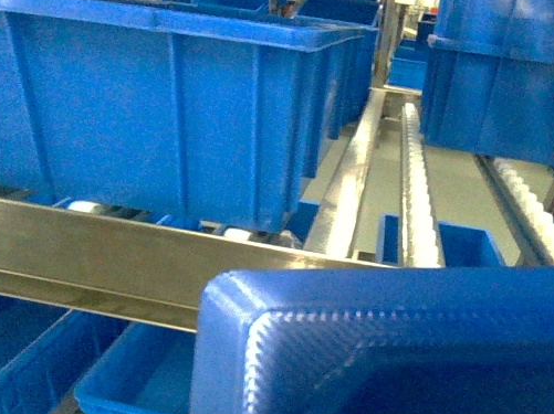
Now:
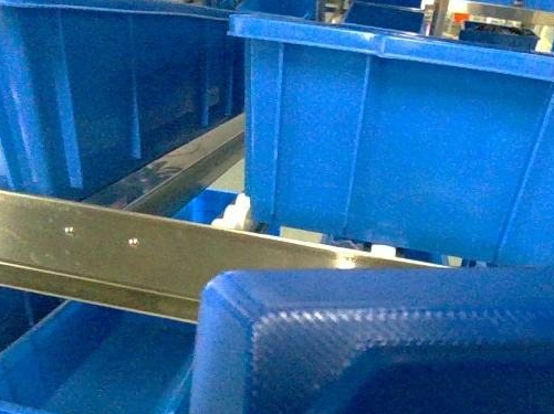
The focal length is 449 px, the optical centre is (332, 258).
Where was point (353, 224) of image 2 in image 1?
[53, 179]
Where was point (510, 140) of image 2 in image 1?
[155, 92]
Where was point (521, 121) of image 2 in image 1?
[158, 74]
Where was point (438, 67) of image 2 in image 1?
[69, 21]
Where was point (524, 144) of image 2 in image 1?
[169, 96]
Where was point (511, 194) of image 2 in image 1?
[175, 147]
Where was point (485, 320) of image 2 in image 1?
on the gripper
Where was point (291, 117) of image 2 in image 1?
out of view
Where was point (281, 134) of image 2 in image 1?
out of view
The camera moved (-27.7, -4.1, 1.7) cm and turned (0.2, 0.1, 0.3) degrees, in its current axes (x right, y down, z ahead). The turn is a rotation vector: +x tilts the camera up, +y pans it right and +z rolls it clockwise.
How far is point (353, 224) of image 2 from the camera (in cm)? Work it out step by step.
In image 1: (53, 179)
Lens distortion: small
With the camera's turn undone = (53, 179) rotated by (-0.2, -0.1, -0.3) degrees = (52, 182)
Parallax in x = 52 - 353 = -301 px
Pixels from centre = 52 - 332 = -280 px
Depth = (focal length · move right - pixels from centre · move ahead) / parallax = (449 · (-27.7) - (-280) · 1.7) / (-301) = (-12437.3 - (-476)) / (-301) = -11961.3 / (-301) = 39.7 cm
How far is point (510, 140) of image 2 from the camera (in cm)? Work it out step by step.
In image 1: (155, 92)
Lens distortion: small
With the camera's turn undone = (155, 92) rotated by (-0.2, -0.1, -0.3) degrees = (153, 95)
Parallax in x = 153 - 510 = -357 px
Pixels from centre = 153 - 332 = -179 px
Depth = (focal length · move right - pixels from centre · move ahead) / parallax = (449 · (-27.7) - (-179) · 1.7) / (-357) = (-12437.3 - (-304.3)) / (-357) = -12133 / (-357) = 34.0 cm
